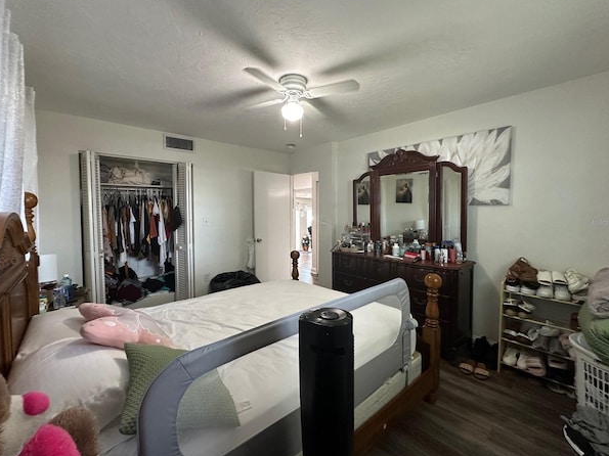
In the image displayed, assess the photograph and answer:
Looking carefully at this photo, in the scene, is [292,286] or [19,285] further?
[292,286]

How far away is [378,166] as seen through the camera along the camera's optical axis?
334 centimetres

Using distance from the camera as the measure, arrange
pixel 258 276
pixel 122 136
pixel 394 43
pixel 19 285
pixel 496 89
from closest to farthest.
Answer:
pixel 19 285 → pixel 394 43 → pixel 496 89 → pixel 122 136 → pixel 258 276

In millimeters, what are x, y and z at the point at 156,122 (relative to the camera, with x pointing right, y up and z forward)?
(-1674, 1194, 2936)

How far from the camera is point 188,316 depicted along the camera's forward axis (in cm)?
185

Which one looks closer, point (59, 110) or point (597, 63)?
point (597, 63)

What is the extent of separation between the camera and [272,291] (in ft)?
7.82

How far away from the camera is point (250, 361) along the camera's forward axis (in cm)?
129

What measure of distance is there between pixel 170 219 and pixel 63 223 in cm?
111

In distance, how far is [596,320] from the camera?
157 centimetres

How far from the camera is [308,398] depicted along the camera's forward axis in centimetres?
88

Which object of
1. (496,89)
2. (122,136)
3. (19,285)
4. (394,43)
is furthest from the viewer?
(122,136)

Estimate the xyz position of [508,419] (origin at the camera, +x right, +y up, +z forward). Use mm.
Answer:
(1325, -1249, 1804)

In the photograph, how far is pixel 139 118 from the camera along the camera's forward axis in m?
2.79

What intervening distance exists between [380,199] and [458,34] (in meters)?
2.03

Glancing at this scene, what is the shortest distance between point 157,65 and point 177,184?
6.49 ft

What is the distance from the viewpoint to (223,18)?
1369 mm

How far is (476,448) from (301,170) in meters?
3.84

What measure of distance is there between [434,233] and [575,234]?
1053mm

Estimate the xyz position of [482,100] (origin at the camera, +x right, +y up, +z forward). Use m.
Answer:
(1.65, 1.19, 2.50)

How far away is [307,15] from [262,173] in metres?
2.92

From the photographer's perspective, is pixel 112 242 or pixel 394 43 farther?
pixel 112 242

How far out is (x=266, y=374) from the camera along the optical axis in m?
1.20
